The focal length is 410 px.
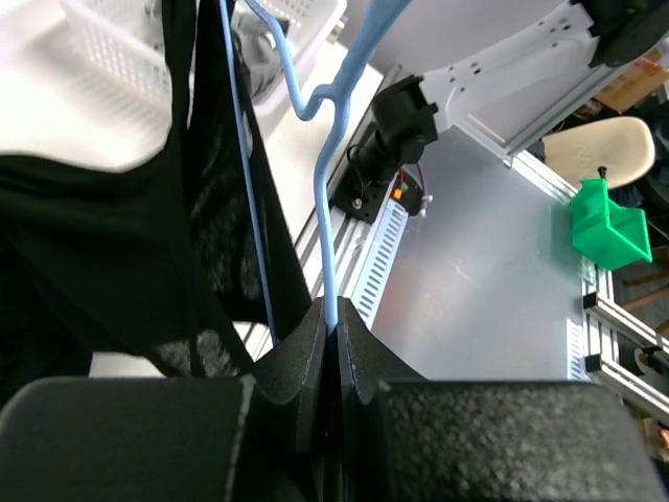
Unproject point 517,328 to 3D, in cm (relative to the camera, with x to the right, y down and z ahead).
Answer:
(28.0, 11.0, 63.1)

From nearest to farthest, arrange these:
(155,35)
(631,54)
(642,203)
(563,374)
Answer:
(631,54) → (155,35) → (563,374) → (642,203)

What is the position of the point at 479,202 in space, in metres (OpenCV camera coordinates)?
(0.253, -0.098, 0.728)

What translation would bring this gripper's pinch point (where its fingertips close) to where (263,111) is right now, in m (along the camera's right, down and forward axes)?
(-0.077, -0.175, 0.293)

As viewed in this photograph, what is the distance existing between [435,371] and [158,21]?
59.2cm

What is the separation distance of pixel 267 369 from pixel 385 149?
0.499m

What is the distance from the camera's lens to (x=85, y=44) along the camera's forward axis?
45.5 cm

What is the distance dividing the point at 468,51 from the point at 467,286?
0.441 meters

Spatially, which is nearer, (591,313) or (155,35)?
(155,35)

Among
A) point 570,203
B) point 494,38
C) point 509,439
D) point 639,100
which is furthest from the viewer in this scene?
point 639,100

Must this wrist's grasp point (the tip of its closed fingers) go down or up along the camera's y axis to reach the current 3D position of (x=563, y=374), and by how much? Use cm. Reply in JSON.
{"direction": "down", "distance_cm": 16.6}

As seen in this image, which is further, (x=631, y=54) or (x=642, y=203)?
(x=642, y=203)

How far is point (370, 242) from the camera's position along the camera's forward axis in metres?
0.568

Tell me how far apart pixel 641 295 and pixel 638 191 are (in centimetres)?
73.1

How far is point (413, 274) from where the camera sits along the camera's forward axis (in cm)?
58.0

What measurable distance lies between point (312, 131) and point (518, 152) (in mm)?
474

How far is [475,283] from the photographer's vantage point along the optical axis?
0.629 m

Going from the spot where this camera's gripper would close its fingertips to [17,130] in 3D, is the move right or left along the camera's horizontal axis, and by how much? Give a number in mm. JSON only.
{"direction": "left", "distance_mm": 326}

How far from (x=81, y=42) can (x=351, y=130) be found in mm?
374

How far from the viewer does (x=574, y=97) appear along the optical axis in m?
0.728

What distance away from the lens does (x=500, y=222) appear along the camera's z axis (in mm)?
730

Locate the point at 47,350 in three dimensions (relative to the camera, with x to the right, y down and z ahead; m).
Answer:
(-0.221, 0.071, 0.310)

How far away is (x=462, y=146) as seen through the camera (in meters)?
0.781

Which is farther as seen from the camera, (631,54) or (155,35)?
(155,35)

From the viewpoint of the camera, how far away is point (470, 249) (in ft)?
2.167

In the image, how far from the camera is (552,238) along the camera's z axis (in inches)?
30.92

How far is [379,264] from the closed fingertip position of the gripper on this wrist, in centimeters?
41.4
